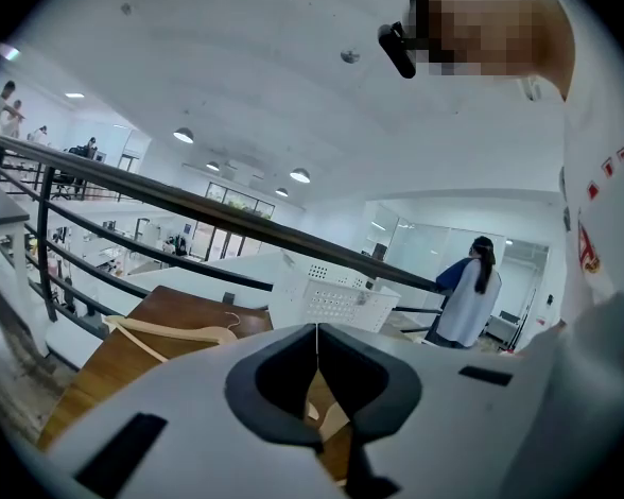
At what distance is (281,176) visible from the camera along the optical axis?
6.073 metres

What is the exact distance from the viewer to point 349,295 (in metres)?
0.363

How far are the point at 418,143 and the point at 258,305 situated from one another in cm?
356.3

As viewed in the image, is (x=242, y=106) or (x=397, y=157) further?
(x=242, y=106)

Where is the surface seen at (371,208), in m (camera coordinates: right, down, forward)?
(1.412, -0.965, 3.579)

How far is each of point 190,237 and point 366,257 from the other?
8.096 metres

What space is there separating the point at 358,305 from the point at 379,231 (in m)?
4.191

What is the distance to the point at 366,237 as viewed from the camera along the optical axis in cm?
365.9

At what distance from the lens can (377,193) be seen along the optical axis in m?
2.852

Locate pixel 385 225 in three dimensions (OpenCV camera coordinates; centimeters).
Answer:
(203.2, -65.7, 415.9)

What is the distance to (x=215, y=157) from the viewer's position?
521.5 centimetres

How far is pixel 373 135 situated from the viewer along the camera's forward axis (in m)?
3.006

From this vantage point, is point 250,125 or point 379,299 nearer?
point 379,299

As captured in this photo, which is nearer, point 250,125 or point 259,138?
point 250,125

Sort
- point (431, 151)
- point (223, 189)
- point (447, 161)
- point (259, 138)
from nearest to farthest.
point (447, 161) < point (431, 151) < point (259, 138) < point (223, 189)

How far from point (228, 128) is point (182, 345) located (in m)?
5.964

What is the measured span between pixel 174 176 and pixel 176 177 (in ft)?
0.319

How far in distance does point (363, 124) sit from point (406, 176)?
64.32 inches

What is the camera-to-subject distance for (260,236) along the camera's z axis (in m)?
0.529

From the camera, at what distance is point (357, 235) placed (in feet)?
11.830

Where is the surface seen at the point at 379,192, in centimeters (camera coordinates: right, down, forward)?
(127.5, -107.7, 280.5)

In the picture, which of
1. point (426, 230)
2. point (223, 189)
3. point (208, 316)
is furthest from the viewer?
point (223, 189)

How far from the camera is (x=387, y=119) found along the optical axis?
7.897ft
